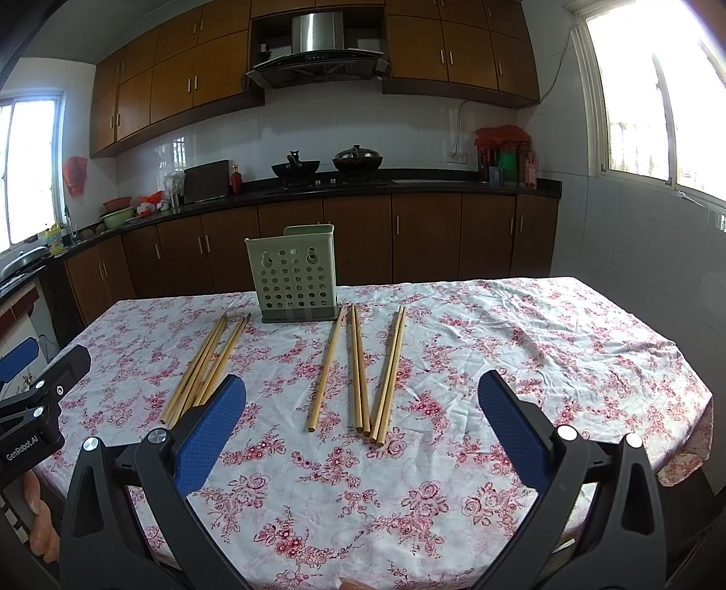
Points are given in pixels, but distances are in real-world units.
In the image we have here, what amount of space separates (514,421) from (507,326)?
0.360m

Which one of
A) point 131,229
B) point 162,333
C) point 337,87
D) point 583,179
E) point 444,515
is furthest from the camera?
point 337,87

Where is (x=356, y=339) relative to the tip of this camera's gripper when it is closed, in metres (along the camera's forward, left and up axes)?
(0.257, 0.009, -0.025)

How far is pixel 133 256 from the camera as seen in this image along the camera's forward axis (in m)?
1.502

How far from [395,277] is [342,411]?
142.9 cm

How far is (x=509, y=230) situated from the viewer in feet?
5.117

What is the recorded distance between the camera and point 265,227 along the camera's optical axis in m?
1.500

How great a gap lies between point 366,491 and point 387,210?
4.791ft

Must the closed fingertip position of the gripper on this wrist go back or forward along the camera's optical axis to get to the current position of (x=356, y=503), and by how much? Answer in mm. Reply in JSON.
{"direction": "forward", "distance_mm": 49}

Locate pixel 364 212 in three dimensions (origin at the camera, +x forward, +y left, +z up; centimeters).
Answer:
(150.1, -1.2, 45.3)

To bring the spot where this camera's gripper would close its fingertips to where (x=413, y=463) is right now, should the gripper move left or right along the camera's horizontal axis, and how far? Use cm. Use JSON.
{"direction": "right", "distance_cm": 4.4}

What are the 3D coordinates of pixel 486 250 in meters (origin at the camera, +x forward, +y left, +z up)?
(1.612, -0.770, 0.275)

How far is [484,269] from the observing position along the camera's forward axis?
65.63 inches

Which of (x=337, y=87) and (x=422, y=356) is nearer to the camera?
(x=422, y=356)

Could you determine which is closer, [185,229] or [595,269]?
[595,269]

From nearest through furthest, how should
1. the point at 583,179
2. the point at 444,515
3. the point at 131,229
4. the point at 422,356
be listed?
the point at 444,515 → the point at 422,356 → the point at 583,179 → the point at 131,229

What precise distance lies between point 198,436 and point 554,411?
322 mm

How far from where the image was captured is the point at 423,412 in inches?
10.44

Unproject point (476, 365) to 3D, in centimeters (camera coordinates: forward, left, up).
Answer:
(32.4, -14.3, -8.9)

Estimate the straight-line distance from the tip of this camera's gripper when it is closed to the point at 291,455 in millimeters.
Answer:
159

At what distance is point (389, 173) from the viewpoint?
1.937 meters

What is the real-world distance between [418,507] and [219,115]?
2461mm

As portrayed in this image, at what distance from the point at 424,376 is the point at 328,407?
0.387 feet

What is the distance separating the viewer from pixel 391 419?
0.855 feet

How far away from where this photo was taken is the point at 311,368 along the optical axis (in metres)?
0.339

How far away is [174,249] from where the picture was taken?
4.945ft

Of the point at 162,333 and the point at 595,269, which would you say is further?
the point at 595,269
